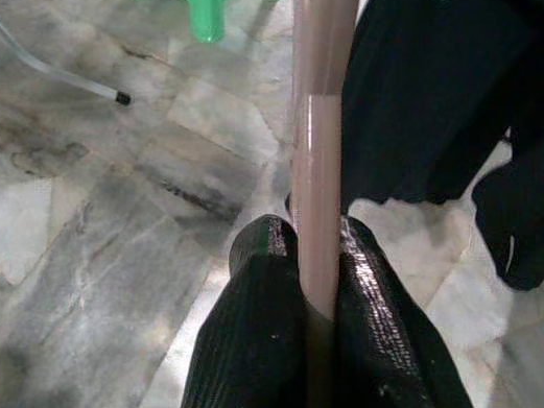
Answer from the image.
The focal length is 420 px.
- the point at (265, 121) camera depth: 100 centimetres
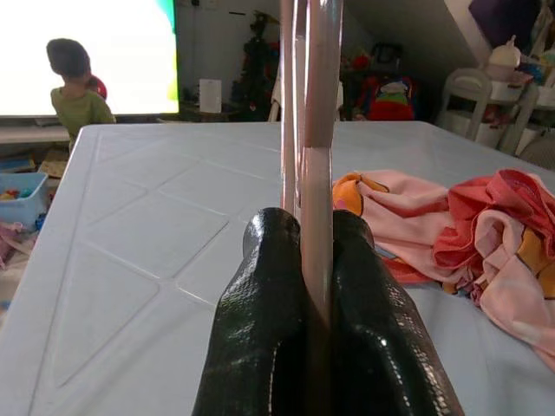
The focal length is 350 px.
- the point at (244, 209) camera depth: 39 centimetres
